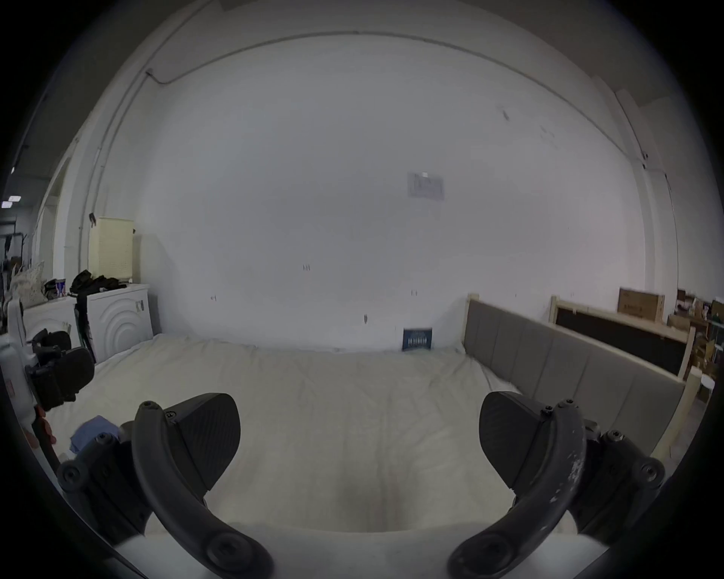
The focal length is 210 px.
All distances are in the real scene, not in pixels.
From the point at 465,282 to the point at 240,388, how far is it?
1287mm

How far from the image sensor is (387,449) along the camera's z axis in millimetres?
463

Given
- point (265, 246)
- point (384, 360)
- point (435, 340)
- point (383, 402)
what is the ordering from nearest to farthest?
point (383, 402) → point (384, 360) → point (265, 246) → point (435, 340)

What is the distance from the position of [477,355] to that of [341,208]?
106.2 centimetres

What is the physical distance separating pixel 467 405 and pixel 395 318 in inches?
26.34

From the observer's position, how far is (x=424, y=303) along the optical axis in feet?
3.977

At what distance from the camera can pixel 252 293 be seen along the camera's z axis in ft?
3.839

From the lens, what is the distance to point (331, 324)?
47.52 inches

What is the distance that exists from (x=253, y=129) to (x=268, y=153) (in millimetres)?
269

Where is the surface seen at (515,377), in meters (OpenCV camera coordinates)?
(0.581, 0.332, 0.636)

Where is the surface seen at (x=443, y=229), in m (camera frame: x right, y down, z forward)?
(0.473, -0.354, 1.165)

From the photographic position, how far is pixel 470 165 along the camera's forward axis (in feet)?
3.676

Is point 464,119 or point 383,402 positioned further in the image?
point 464,119

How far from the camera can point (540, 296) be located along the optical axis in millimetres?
1240

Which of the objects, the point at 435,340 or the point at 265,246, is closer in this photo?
the point at 265,246

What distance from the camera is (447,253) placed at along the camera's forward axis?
1182mm

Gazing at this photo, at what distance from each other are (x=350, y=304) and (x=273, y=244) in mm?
563

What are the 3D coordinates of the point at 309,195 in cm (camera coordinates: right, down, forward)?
(-30.1, -53.8, 111.7)

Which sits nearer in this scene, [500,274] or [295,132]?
[295,132]

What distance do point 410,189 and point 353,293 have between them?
68.7 cm

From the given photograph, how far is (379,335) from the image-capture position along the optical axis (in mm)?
1225

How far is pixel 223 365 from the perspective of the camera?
2.719 ft

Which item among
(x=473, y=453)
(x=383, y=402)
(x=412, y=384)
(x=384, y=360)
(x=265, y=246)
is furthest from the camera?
(x=265, y=246)
